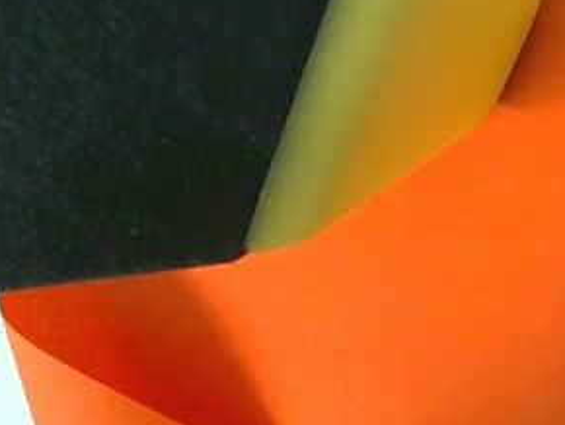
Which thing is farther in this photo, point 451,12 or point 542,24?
point 542,24

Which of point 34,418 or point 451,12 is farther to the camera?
point 34,418

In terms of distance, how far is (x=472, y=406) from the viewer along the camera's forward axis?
3.29 inches

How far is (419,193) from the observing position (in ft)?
0.292

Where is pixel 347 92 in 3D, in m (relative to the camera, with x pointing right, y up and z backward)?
(0.005, 0.008, -0.053)

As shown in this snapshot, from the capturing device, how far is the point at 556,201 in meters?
0.079

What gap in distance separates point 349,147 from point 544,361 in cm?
3.9

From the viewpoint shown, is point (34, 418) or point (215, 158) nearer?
point (215, 158)

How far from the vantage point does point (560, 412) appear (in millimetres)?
77

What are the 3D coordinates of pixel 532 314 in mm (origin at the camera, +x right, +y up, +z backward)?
(27, -11, -80)

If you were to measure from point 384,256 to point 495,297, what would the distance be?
0.049ft

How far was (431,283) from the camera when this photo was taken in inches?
3.45

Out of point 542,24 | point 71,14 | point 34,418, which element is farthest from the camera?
point 34,418

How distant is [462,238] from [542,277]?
0.010m

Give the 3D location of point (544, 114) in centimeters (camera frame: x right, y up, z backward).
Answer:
(2.8, 1.0, -8.0)

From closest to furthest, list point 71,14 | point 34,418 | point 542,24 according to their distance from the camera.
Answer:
point 71,14, point 542,24, point 34,418

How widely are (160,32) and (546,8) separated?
0.162 feet

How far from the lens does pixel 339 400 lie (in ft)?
0.310

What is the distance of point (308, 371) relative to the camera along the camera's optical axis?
0.321 ft

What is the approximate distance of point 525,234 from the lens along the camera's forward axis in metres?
0.081

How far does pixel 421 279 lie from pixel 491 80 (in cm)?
2.4

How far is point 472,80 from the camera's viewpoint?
0.233 feet

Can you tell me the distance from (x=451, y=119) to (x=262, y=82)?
0.027m
